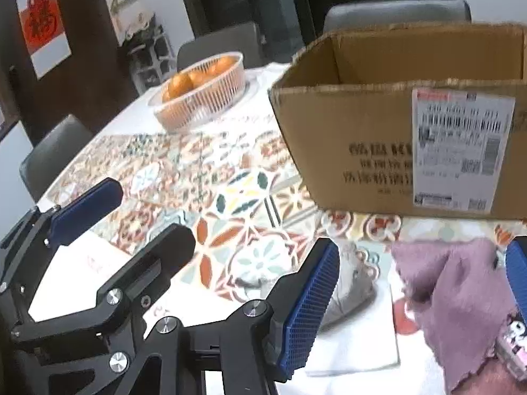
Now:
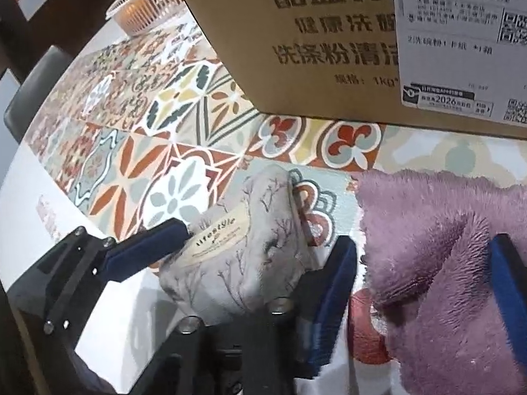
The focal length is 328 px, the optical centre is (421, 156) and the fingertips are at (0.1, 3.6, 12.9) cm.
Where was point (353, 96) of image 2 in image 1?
[385, 200]
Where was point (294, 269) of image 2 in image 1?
[365, 288]
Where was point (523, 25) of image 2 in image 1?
[472, 164]
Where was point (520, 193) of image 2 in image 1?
[476, 242]
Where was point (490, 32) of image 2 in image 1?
[457, 168]
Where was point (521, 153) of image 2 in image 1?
[479, 226]
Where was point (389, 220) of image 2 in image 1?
[411, 264]
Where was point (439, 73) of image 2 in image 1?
[433, 188]
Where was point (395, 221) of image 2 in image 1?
[414, 264]
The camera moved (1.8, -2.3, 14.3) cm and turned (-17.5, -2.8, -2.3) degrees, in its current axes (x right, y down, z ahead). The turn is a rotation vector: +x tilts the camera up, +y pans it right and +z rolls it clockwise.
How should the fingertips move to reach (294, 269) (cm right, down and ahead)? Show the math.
Same point in image 1: (365, 288)
Lens distortion: large, but it has little effect on this depth
Without the rotation = (365, 288) rotated by (17.5, 2.8, 2.3) degrees = (382, 179)
Shift in y = 179 - 269 = -90 px
Pixels from centre = 179 - 156 = 23 px
Depth = (focal length * move down - pixels from centre * move ahead) / shift = (328 * (-2.3) - 23 * 14.3) / (-90) = (-754.4 - 328.9) / (-90) = -1083.3 / (-90) = 12.0 cm
Right of the camera: about -5.1 cm
Down from the camera: about 4.6 cm
From the fingertips = (right, down, depth) - fingertips = (-5.1, 4.6, 12.0) - (0.1, 3.6, 12.9) = (-5.2, 1.0, -0.9) cm
Is that point where the fingertips would close? no
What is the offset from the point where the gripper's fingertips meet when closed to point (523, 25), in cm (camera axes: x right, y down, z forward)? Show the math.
Same point in image 1: (472, 164)
Lens distortion: too large to triangulate
Estimated depth: about 10.9 cm
Right of the camera: about 3.7 cm
Down from the camera: about -4.8 cm
From the fingertips = (right, down, depth) - fingertips = (3.7, -4.8, 10.9) - (0.1, 3.6, 12.9) = (3.6, -8.4, -2.0) cm
Is that point where the fingertips would close? no
